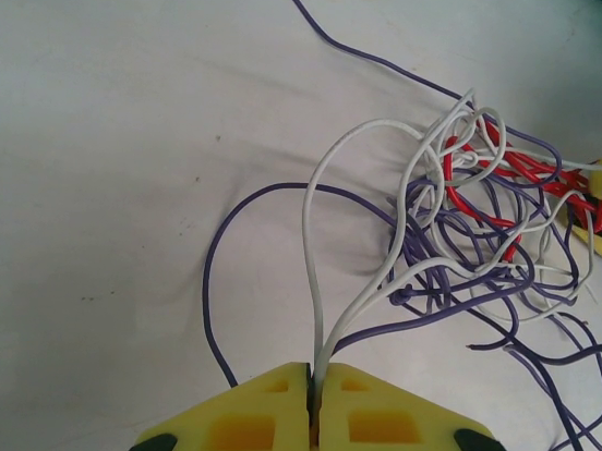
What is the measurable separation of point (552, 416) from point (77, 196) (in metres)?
0.217

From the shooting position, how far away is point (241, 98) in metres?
0.149

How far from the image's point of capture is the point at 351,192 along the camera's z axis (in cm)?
16.4

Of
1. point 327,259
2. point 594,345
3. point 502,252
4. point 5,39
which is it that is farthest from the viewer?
point 594,345

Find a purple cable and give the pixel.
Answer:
[206,288]

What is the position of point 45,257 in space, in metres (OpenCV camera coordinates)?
(-0.069, 0.009, 0.116)

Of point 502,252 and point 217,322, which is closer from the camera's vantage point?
point 217,322

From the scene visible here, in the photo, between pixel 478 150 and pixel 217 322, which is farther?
pixel 478 150

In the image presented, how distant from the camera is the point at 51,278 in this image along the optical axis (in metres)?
0.116

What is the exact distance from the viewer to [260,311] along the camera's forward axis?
140 mm

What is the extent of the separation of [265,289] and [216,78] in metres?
0.073

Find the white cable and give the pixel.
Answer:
[308, 222]

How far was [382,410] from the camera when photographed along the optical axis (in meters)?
0.071

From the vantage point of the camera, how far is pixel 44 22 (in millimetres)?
125

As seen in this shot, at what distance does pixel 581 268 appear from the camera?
8.76 inches

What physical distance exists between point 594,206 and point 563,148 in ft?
0.160

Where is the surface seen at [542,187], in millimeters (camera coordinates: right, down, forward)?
(112, -17, 196)

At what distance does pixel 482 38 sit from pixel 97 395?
22.7cm

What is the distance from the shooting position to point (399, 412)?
0.231 feet
